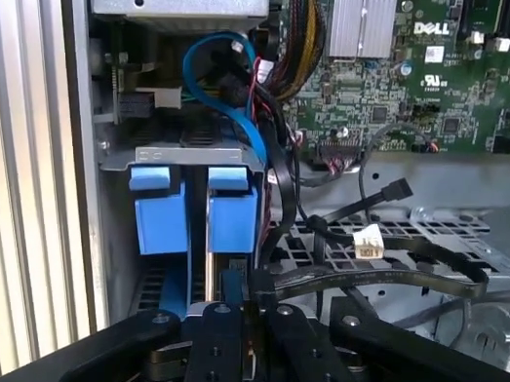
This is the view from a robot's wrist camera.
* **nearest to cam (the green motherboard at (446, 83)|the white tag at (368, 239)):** white tag
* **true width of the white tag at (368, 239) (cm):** 1.5
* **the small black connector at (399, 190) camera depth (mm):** 277
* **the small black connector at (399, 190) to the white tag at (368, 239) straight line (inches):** 3.8
